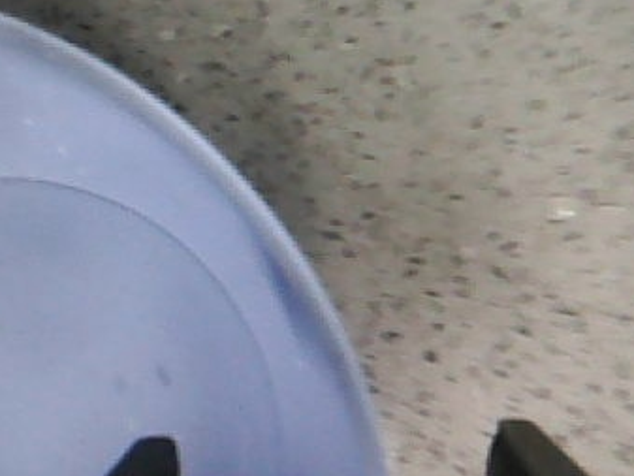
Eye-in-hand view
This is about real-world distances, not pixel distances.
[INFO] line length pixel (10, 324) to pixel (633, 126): 5.0 inches
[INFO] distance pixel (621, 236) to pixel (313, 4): 3.0 inches
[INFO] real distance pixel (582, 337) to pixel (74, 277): 4.0 inches
